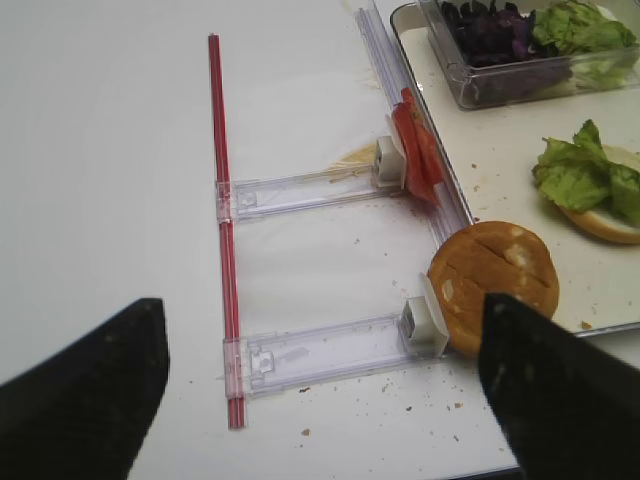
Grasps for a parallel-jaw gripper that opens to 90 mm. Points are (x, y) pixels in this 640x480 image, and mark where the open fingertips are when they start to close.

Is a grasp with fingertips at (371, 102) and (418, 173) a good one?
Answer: No

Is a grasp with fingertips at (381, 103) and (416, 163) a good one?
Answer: No

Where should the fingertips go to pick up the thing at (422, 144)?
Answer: [[357, 157], [447, 153]]

